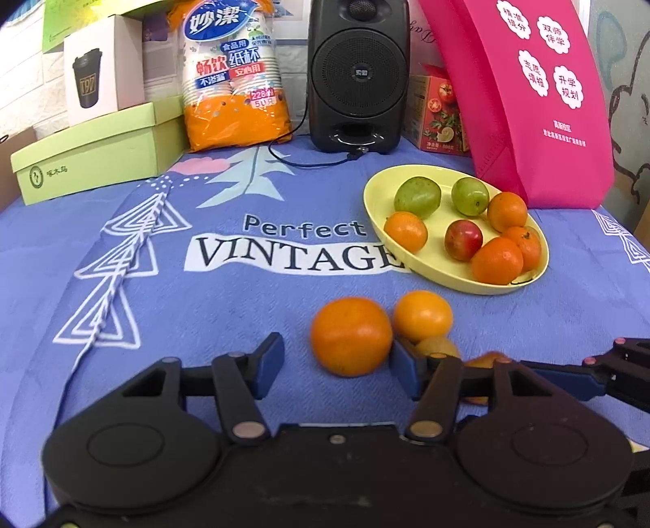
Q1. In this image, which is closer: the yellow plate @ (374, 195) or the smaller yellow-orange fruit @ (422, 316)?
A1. the smaller yellow-orange fruit

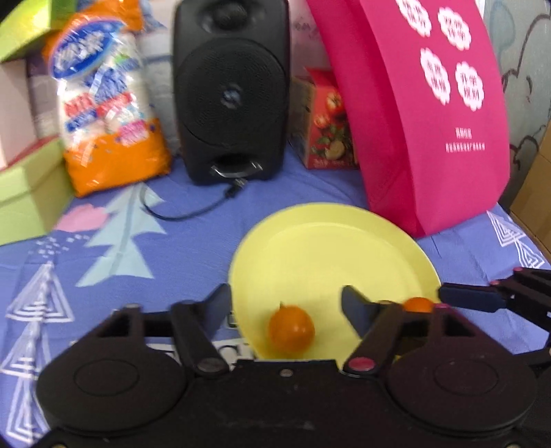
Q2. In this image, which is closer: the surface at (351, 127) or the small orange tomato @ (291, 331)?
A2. the small orange tomato @ (291, 331)

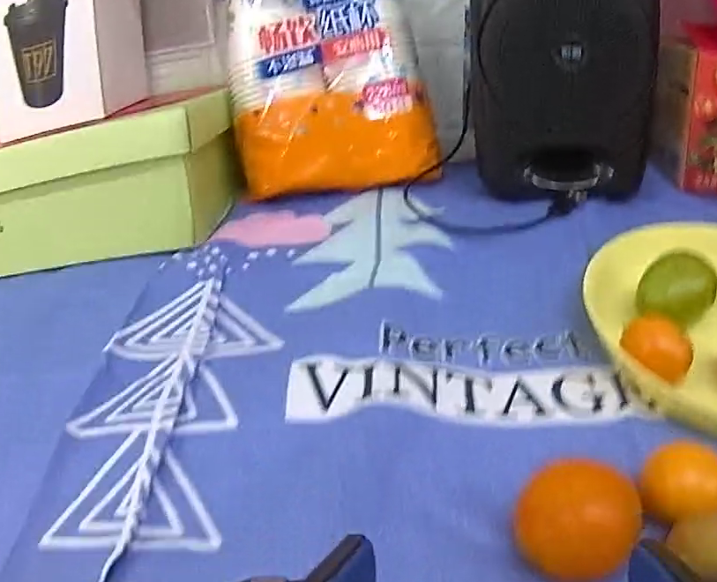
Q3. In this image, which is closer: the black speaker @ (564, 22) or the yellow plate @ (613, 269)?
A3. the yellow plate

